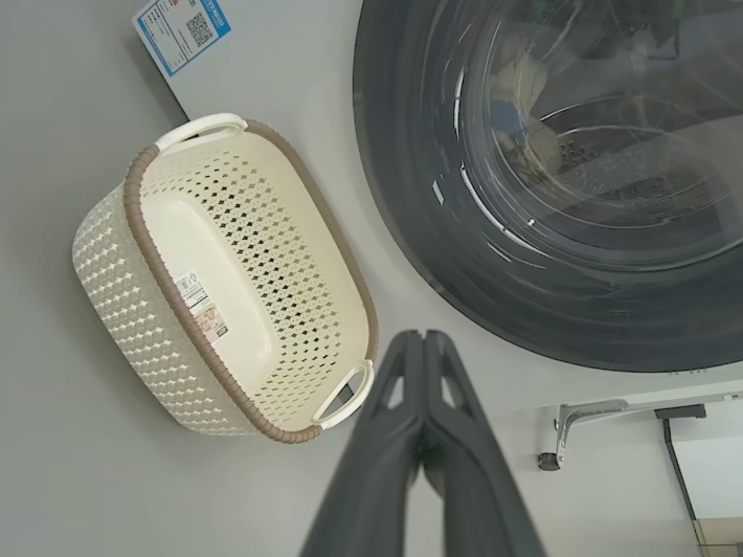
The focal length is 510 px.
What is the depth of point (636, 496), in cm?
223.6
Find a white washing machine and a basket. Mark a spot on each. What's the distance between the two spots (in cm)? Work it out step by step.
White washing machine: at (683, 130), depth ≈ 44.7 cm
Basket: at (218, 271), depth ≈ 59.5 cm
Difference across the image ≈ 48.3 cm
Depth difference = 59.5 - 44.7 = 14.8 cm
Straight-line distance = √(difference across the image² + depth difference²) = √(48.3² + 14.8²) = 50.5 cm
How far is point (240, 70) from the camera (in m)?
0.533
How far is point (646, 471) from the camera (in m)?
2.561
